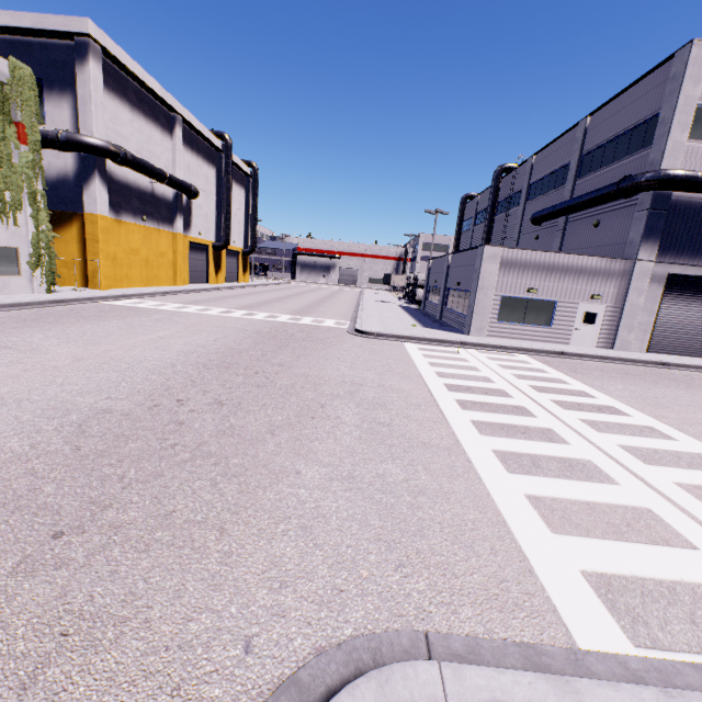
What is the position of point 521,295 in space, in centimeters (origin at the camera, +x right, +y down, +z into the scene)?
(940, -305, 1934)

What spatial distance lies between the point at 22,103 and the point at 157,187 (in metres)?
12.7

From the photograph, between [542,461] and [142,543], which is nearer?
[142,543]

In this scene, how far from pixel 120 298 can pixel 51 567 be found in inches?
900

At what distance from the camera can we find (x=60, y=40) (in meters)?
21.5

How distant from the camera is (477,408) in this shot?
880 centimetres

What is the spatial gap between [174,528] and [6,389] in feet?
20.0

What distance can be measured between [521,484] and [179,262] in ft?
117

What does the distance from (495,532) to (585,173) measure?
1127 inches

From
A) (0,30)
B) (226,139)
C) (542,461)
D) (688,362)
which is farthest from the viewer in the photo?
(226,139)

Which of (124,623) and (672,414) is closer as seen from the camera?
(124,623)

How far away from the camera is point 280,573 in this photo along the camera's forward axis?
3.49 meters

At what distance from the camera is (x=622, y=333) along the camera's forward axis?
19359 millimetres

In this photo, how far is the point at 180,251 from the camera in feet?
111

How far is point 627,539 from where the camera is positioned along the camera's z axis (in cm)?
450

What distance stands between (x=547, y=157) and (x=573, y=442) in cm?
3126

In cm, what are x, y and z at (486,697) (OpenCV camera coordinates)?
(91, 232, 235)

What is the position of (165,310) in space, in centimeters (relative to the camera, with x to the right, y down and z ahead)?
(-1035, -223, 1955)

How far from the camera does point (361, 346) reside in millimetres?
15195

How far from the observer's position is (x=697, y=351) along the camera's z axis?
1989cm

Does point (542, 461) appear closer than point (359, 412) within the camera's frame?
Yes

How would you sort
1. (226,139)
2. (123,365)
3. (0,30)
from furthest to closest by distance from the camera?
1. (226,139)
2. (0,30)
3. (123,365)

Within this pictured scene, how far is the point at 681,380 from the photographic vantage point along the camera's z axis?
14727 millimetres
